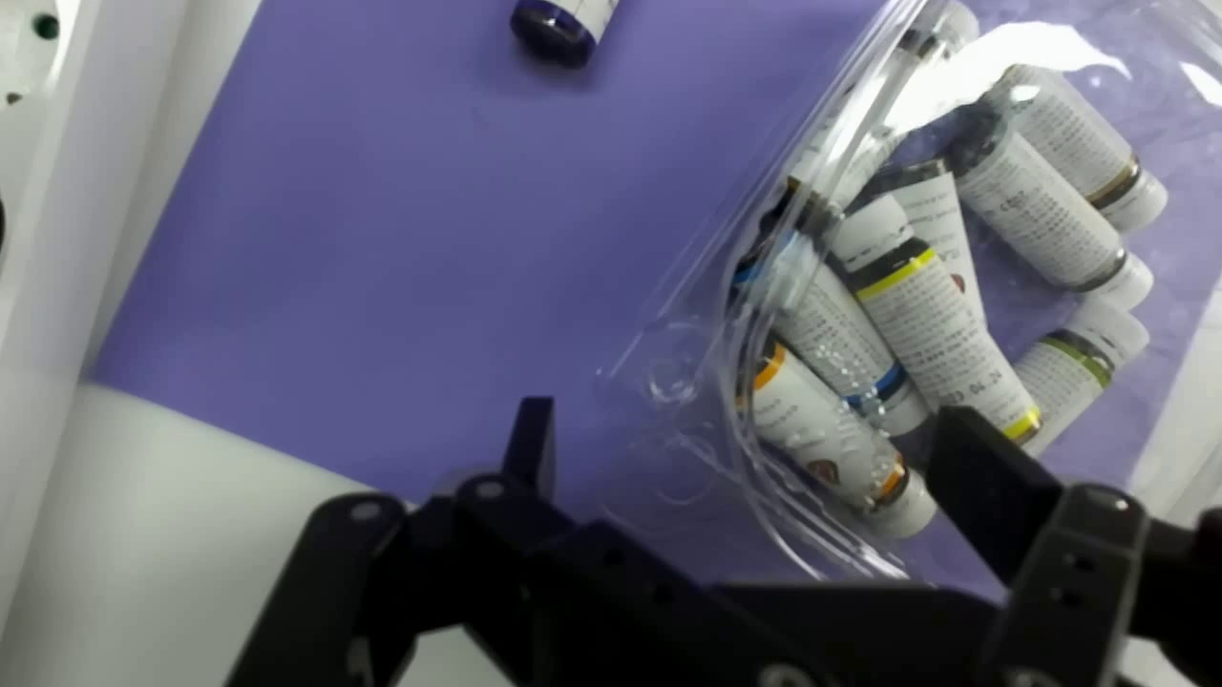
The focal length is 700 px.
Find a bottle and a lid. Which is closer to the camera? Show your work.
Bottle: at (936, 335), depth ~ 19.7 cm
Lid: at (1122, 292), depth ~ 22.7 cm
Depths: 19.7 < 22.7
Closer: bottle
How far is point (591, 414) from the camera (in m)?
0.218
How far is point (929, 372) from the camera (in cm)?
20.1
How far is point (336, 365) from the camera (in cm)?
20.1
